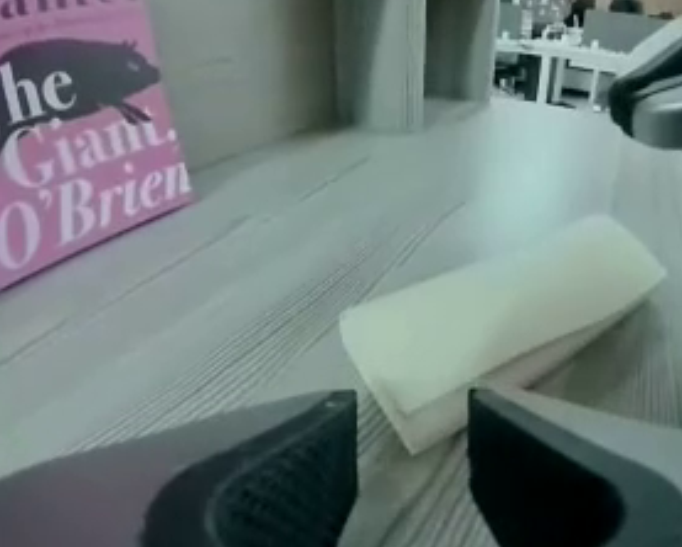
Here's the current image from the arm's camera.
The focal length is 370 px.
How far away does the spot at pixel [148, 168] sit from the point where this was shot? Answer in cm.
27.1cm.
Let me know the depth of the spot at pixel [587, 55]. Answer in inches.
56.0in.
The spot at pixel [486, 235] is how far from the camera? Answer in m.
0.236m.
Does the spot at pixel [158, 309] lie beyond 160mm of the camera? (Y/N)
Y.
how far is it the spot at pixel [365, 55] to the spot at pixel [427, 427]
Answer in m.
0.424m.
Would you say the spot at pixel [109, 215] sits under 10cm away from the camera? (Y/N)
N.
